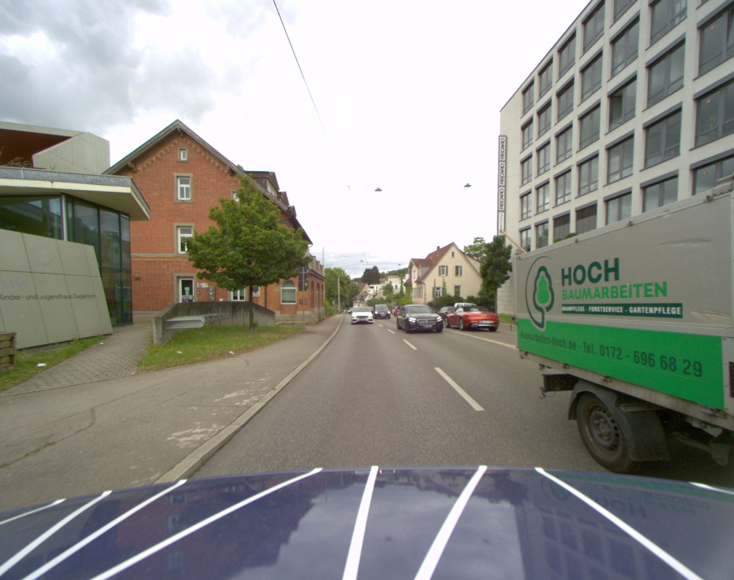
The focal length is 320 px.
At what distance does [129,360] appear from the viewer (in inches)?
337

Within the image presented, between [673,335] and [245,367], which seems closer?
[673,335]

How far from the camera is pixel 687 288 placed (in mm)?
1899

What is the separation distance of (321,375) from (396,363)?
215cm

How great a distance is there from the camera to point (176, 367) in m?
8.12

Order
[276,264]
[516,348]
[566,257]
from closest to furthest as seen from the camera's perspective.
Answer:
[566,257] → [516,348] → [276,264]

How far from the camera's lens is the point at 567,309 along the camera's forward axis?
2.91 metres

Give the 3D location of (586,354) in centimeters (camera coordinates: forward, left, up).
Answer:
(268, -190, -56)

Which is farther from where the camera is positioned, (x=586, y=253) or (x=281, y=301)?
(x=281, y=301)

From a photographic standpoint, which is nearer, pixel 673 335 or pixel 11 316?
pixel 673 335

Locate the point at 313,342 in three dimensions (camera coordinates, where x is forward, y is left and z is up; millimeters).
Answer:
(13640, 2270, -2273)

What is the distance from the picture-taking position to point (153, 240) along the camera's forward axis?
21.5 metres

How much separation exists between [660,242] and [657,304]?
415mm

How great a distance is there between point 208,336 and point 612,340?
1397cm

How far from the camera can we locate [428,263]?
58.6 meters

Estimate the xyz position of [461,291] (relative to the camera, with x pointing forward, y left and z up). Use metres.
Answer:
(56.01, -16.77, -0.31)

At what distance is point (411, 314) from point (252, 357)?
9.99m

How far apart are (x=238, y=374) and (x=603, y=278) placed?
24.4 feet

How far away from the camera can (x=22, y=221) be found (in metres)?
13.6

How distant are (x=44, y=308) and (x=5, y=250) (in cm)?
168

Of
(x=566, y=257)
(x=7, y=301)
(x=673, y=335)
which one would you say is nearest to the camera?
(x=673, y=335)

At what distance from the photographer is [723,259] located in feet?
5.75

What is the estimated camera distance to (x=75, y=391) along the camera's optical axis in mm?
6121
